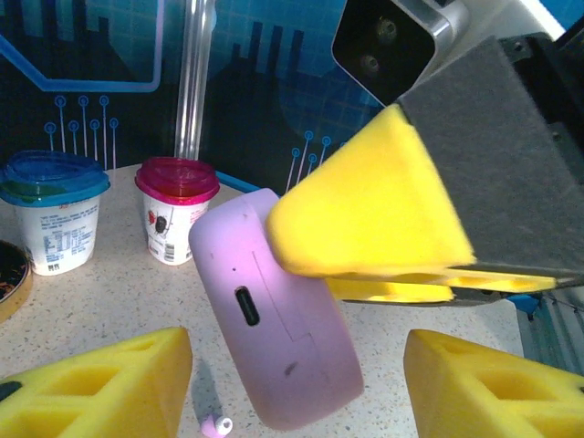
Input: How much jaw opening does the lilac case require?
[A] 2.8 centimetres [B] 1.7 centimetres
Output: [A] 2.8 centimetres
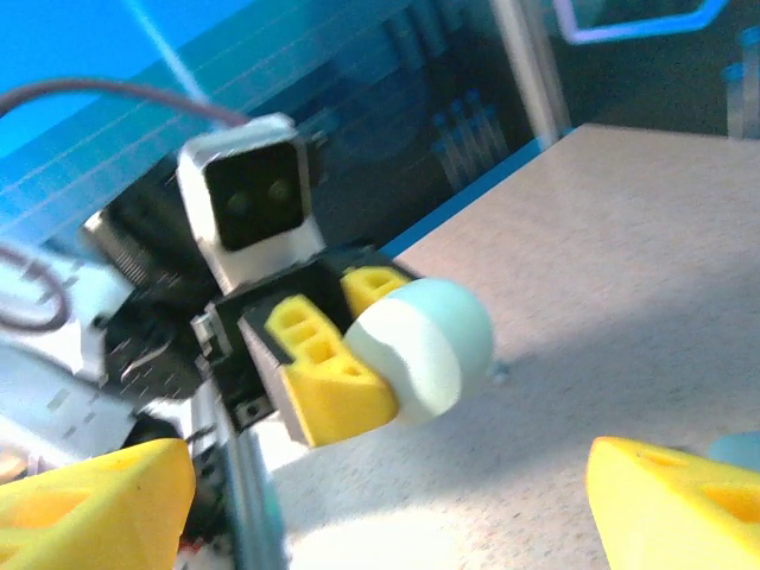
Input: How much jaw opening does the case require?
[A] 14.6 centimetres [B] 3.9 centimetres [C] 7.5 centimetres
Output: [B] 3.9 centimetres
